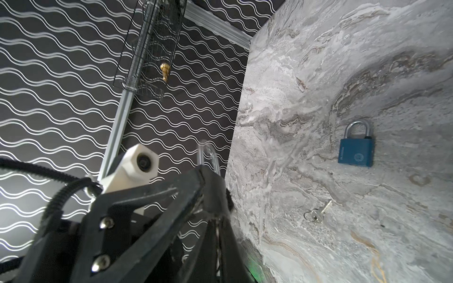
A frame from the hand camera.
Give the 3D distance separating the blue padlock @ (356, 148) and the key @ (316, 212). 11 cm
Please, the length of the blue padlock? 6 cm
